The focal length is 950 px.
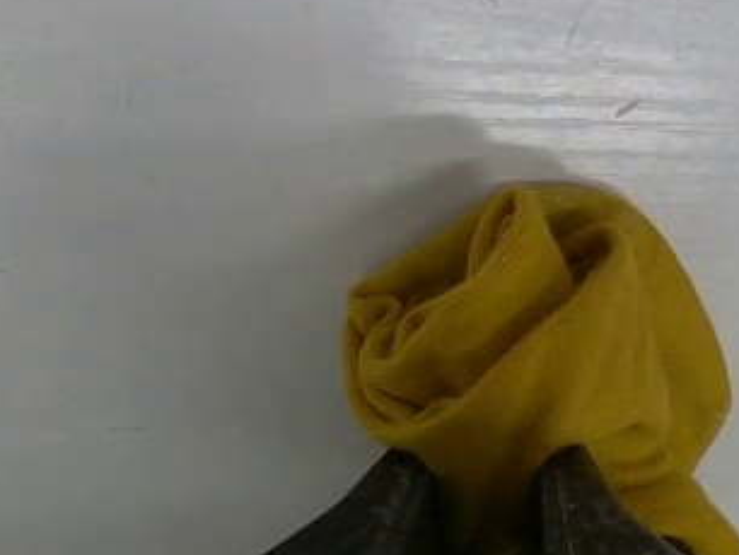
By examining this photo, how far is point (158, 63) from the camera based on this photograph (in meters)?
0.129

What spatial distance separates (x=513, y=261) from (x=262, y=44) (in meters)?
0.044

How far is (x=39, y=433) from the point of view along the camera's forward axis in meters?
0.154

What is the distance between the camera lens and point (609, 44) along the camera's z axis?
137 mm

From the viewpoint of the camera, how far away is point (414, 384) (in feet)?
0.438

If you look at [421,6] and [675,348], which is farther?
[675,348]

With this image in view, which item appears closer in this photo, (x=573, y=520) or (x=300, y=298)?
(x=573, y=520)

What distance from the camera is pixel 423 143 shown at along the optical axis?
0.140 metres

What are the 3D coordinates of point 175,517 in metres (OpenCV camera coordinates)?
(-0.033, 0.042, 0.167)

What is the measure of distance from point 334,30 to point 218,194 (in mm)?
28

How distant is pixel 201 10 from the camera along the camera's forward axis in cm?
12.7

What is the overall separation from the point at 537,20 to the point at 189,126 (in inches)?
1.97

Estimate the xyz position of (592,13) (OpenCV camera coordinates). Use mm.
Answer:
(32, -38, 134)

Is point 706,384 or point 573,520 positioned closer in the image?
point 573,520

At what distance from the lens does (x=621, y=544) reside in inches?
3.59

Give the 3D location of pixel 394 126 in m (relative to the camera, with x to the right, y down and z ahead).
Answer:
(0.004, -0.021, 0.138)

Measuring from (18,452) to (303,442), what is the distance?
0.144ft

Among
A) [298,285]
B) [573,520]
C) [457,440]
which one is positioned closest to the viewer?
[573,520]

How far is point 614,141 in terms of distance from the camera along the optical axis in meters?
0.145

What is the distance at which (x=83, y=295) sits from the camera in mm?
144

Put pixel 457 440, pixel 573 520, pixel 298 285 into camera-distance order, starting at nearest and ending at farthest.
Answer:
pixel 573 520, pixel 457 440, pixel 298 285

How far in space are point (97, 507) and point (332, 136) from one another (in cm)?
7.5

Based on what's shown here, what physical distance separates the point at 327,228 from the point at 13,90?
0.044 m
